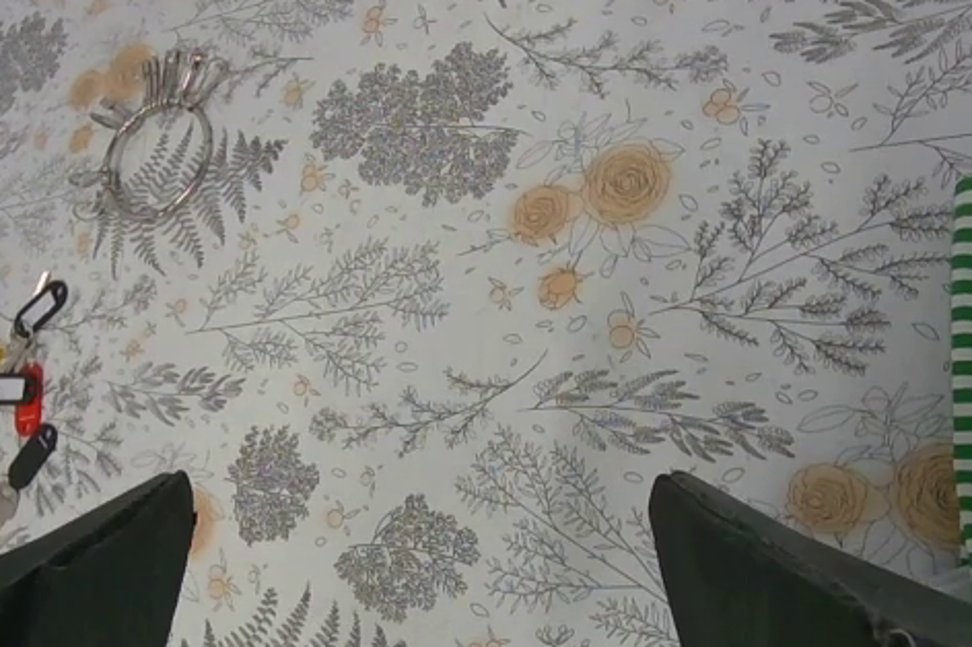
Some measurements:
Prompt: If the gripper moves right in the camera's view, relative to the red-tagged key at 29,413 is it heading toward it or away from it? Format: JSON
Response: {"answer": "away from it"}

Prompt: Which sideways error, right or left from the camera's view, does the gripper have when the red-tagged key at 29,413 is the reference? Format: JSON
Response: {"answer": "right"}

